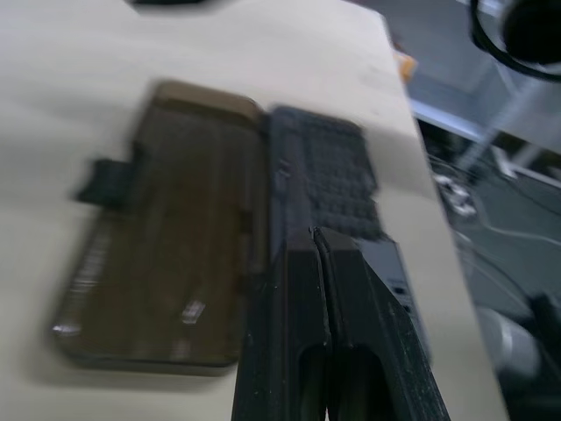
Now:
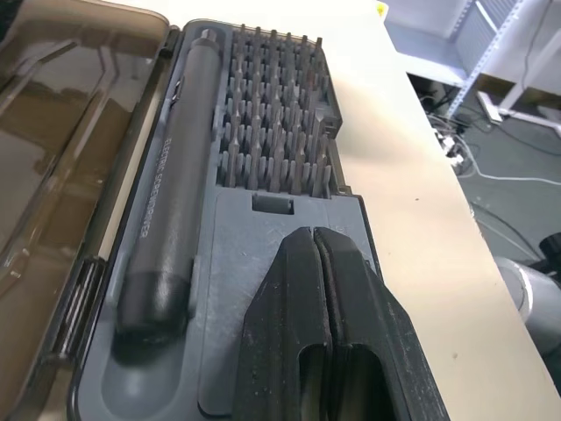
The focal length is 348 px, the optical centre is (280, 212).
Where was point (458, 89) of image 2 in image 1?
[473, 143]
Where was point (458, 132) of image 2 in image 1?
[469, 184]
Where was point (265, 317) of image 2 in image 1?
on the gripper
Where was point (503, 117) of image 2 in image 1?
[515, 173]
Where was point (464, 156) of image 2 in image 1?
[474, 207]
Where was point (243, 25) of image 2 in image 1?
[309, 111]
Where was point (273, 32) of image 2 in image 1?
[331, 120]
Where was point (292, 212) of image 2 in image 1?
hidden
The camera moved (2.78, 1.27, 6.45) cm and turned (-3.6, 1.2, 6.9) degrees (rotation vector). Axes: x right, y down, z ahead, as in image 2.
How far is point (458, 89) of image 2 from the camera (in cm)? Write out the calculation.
Same point in image 1: (473, 143)
Lens distortion: small
Corrected for the turn = (473, 143) rotated by (3.6, -1.2, -6.9) degrees = (456, 98)
Shift in y = 98 - 89 = 9 px, too small to triangulate
Depth ~ 122.2 cm
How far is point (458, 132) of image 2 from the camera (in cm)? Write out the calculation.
Same point in image 1: (469, 184)
Lens distortion: small
Corrected for the turn = (469, 184) rotated by (3.6, -1.2, -6.9) degrees = (455, 140)
Shift in y = 140 - 132 = 8 px, too small to triangulate
Depth ~ 119.6 cm
